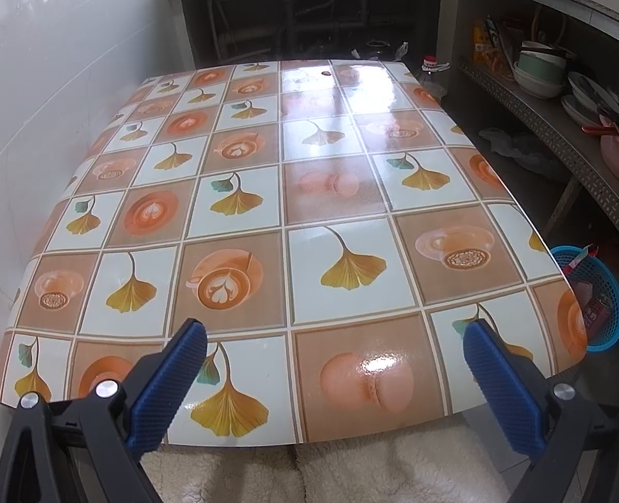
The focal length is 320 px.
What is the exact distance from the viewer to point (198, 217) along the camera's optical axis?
316mm

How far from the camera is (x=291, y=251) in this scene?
27.5 centimetres

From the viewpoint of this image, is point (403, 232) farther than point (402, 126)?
No

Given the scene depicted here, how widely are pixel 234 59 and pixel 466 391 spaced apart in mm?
1777

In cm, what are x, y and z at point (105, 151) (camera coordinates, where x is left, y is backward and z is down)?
(34.0, -43.1, -15.9)

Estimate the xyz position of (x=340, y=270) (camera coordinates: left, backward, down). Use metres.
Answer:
(-0.025, -0.257, 0.016)

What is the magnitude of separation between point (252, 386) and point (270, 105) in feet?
1.343

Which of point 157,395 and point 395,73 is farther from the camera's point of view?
point 395,73

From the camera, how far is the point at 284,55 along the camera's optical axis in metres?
1.417

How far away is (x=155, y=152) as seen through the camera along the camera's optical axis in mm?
411

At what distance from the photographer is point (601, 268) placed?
0.497 metres

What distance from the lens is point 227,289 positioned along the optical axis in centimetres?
25.7

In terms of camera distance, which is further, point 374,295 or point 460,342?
point 374,295

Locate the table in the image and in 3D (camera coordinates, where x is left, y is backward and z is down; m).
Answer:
(248, 158), at (0.075, -0.373, -0.113)

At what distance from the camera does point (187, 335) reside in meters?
0.098

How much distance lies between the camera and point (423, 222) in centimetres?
27.9

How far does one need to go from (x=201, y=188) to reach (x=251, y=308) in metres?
0.173

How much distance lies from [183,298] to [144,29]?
3.064 ft
